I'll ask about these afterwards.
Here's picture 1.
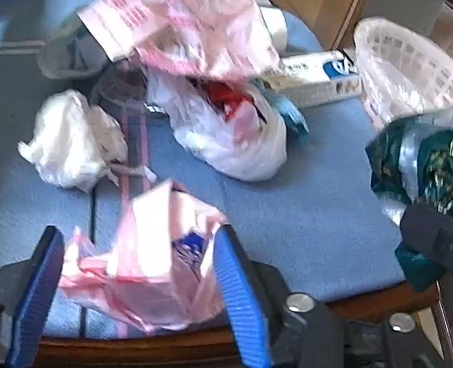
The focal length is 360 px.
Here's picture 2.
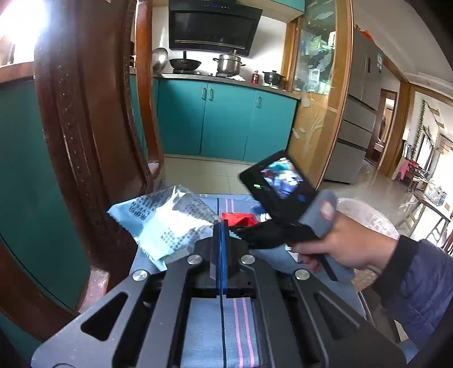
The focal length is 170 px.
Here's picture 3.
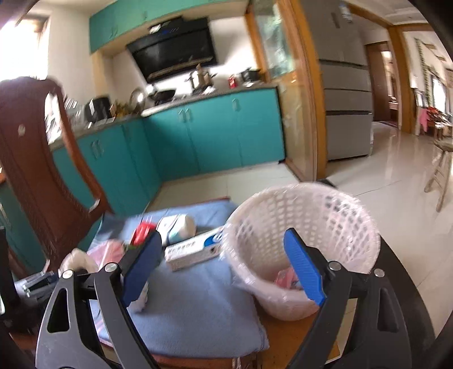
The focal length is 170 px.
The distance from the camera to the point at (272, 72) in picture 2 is 155.9 cm.
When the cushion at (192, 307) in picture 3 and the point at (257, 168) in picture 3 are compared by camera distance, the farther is the point at (257, 168) in picture 3.
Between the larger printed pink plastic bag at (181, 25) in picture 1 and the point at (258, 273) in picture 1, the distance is 16.2 cm.
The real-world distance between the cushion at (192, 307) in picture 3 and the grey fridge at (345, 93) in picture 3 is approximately 180.1 cm.
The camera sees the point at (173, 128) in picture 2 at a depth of 147.3 cm.
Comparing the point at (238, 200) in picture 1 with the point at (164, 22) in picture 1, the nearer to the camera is the point at (164, 22) in picture 1.
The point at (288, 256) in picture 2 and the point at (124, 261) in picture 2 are 28.3 cm apart.
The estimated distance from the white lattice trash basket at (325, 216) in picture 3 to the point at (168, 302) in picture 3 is 37.7 cm.
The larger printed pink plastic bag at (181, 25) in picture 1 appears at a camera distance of 20.2 cm.
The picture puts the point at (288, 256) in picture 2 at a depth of 29.9 cm.
